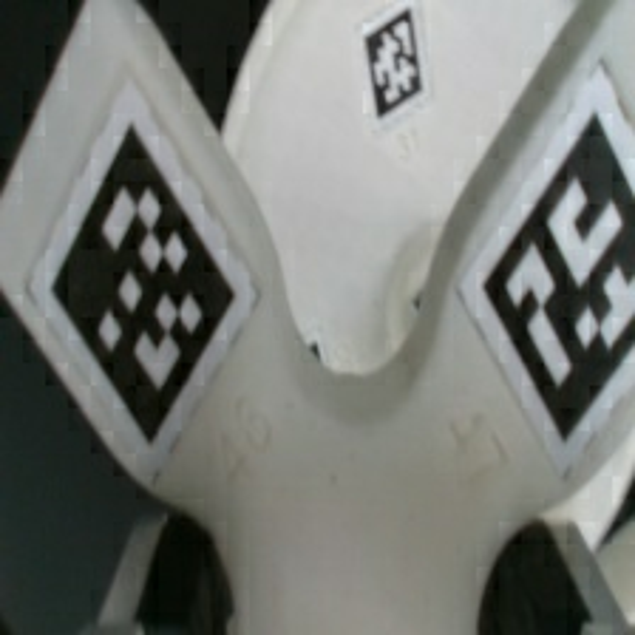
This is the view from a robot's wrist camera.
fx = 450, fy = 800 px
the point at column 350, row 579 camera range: 3 inches
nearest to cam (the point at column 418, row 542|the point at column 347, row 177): the point at column 418, row 542
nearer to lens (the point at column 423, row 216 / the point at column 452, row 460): the point at column 452, row 460
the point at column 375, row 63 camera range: 7 inches
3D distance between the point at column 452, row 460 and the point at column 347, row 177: 5 inches
